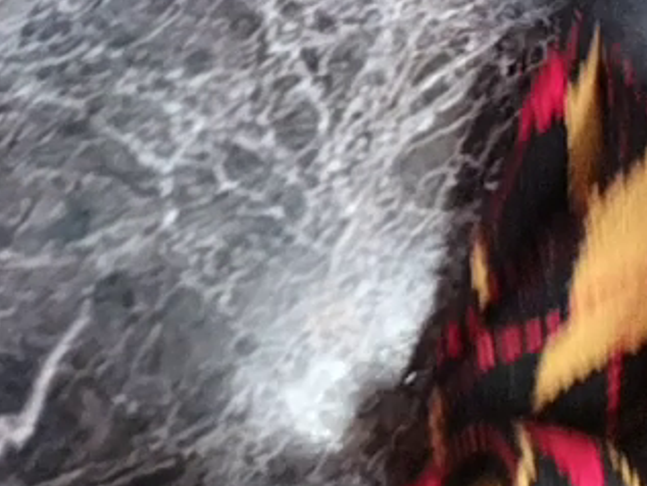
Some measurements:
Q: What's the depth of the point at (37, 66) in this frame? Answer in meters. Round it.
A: about 0.09m
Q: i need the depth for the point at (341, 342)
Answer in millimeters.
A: about 107mm
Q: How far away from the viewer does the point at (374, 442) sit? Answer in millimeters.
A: about 111mm
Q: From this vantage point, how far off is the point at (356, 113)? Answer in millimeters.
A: about 106mm
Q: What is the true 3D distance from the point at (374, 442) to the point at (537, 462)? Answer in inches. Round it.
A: about 1in
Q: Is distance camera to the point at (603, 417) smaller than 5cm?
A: no
